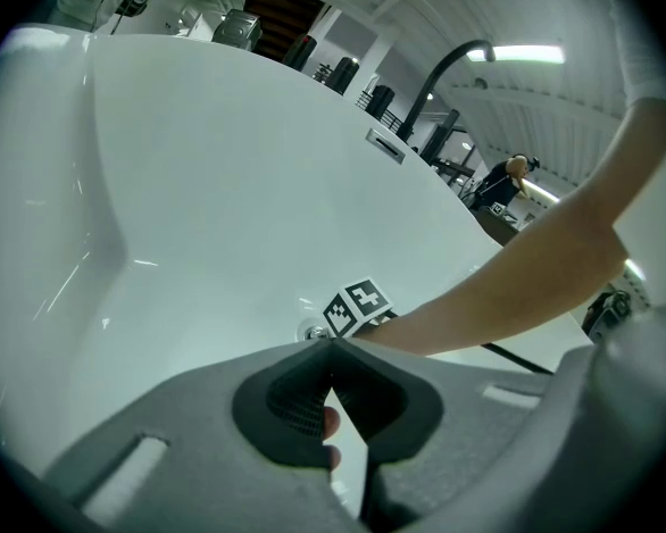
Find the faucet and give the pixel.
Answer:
[444, 68]

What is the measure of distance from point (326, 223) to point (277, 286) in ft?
0.62

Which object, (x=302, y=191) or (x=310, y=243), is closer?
(x=302, y=191)

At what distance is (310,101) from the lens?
0.23m

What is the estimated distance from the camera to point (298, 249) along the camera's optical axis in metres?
0.38

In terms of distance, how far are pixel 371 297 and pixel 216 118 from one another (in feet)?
1.29

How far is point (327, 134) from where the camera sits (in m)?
0.27

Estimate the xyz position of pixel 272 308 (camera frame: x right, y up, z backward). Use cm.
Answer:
(-15.4, -10.8, -41.8)

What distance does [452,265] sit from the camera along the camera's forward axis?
0.61m

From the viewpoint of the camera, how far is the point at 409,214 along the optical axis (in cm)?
42.1

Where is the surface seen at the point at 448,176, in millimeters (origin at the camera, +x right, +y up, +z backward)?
(4918, 3778, -5932)

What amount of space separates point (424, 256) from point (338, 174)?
38.7 cm

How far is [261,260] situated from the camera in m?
0.36

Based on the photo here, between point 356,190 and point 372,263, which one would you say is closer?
point 356,190

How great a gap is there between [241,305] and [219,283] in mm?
74

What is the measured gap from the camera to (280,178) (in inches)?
11.41

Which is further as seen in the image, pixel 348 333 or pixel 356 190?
pixel 356 190

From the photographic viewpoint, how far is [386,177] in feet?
1.15
